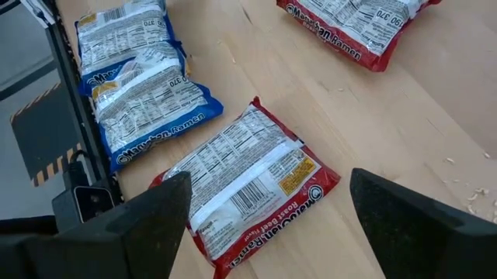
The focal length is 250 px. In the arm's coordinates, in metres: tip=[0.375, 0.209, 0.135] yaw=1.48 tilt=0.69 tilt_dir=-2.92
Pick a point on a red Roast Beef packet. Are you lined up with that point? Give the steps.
Red Roast Beef packet: at (245, 186)
Spot straight below the gripper: (292, 198)
Error right in the image ≈ -0.037 m
Error up in the image ≈ 0.010 m
Image right, in the arm's axes = (cos(yaw), sin(yaw)) = (cos(1.48), sin(1.48)) = (0.091, 0.996)
Image up, in the arm's axes = (-sin(yaw), cos(yaw)) = (-0.996, 0.091)
Move = error right × image right + error up × image up = -0.037 × (0.091, 0.996) + 0.010 × (-0.996, 0.091) = (-0.013, -0.036) m
New position = tip + move = (0.375, 0.209) + (-0.013, -0.036) = (0.362, 0.173) m
Distance to move = √((-0.013)² + (-0.036)²) = 0.038 m
Lined up (within 0.02 m)? 0.038 ≥ 0.02, so no
